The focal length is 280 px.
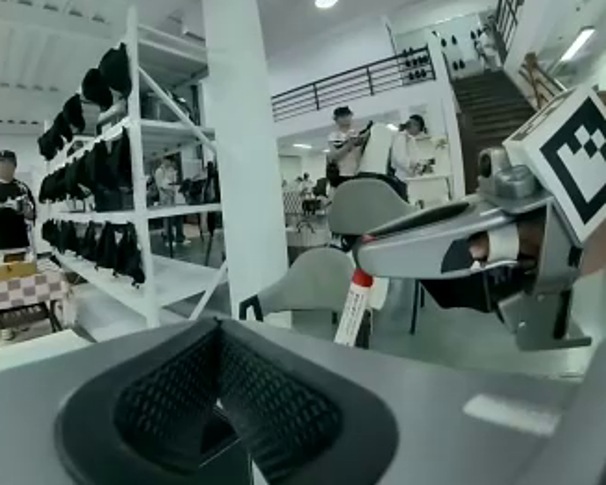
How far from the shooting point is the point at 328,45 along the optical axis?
6511 mm

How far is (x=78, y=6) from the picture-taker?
129.7 cm

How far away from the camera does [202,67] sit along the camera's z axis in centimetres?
132.9

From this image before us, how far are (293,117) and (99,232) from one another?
700.7 cm

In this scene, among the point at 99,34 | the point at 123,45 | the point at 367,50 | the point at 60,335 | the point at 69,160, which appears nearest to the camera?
the point at 60,335

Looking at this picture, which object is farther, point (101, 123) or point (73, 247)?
point (73, 247)

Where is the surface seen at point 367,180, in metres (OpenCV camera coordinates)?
(0.307, -0.279, 1.317)

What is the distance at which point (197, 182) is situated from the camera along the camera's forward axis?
4.617ft

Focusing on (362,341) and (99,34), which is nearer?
(362,341)

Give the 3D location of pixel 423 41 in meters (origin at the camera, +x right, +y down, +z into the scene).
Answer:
(3.472, -4.953, 6.263)

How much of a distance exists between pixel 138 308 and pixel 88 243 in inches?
19.39

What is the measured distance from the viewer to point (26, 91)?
7.173 feet

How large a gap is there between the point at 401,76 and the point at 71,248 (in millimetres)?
7546

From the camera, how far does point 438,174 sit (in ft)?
8.516

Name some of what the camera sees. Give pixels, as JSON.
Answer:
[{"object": "pen", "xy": [360, 310]}]

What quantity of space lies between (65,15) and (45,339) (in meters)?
2.708

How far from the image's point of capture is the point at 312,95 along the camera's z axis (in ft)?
23.149

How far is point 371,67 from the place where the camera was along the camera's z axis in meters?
6.368
